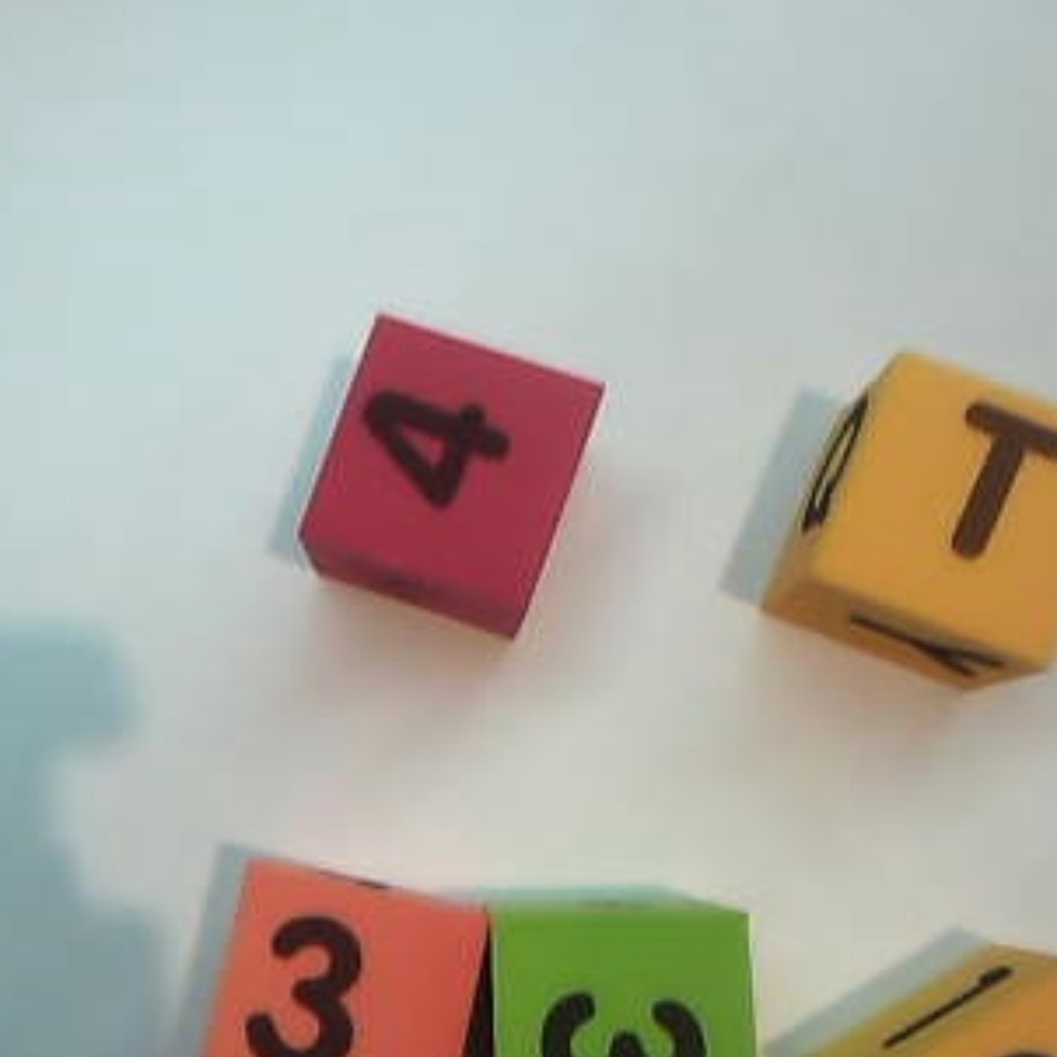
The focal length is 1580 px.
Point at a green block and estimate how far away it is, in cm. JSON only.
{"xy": [621, 999], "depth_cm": 31.3}
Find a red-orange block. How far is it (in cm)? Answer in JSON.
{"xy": [348, 981], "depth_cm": 31.7}
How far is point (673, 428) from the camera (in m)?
0.379
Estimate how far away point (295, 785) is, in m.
0.373
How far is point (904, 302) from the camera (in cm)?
37.9
